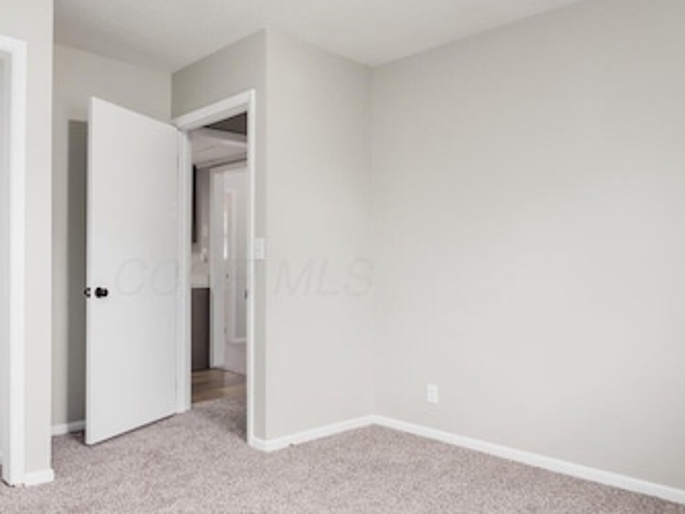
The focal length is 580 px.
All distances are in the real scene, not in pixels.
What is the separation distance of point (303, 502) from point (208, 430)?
1.25 m

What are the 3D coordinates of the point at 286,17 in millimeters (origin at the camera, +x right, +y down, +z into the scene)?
(-332, -1337, 3263)

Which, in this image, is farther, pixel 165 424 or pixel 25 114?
pixel 165 424

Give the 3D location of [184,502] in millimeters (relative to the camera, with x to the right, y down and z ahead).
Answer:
(-714, 1102, 2464)

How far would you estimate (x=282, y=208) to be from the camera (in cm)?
344

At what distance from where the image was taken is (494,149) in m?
3.56

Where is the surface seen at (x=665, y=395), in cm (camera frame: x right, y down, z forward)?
(146, 65, 297)

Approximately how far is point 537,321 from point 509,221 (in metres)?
0.58

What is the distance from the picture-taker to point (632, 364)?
306cm

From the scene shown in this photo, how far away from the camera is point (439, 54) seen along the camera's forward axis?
12.5ft

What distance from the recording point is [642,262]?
3.05m

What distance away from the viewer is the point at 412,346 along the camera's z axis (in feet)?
12.8

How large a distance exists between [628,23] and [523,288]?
4.57 ft

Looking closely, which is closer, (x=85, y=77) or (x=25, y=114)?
(x=25, y=114)

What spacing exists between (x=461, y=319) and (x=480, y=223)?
0.59 m

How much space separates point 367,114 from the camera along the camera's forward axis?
13.5 feet

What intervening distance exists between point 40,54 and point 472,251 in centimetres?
261

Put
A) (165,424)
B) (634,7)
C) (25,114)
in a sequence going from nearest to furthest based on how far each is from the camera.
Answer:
(25,114)
(634,7)
(165,424)

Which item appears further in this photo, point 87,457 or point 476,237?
point 476,237

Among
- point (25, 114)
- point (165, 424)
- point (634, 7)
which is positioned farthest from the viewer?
point (165, 424)

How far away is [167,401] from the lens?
12.5 ft

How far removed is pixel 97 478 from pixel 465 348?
87.7 inches

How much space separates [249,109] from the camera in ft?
11.3
